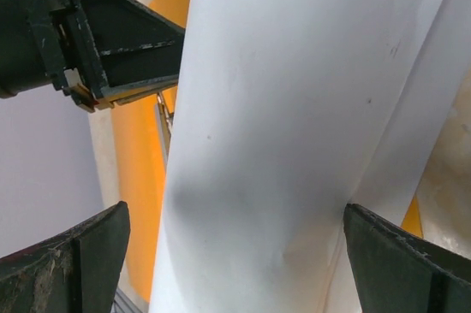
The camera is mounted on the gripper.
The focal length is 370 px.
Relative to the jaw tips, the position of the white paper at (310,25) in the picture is higher.
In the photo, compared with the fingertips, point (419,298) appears lower.
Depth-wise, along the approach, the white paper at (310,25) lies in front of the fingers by 3.9 centimeters.
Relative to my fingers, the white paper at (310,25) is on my right.
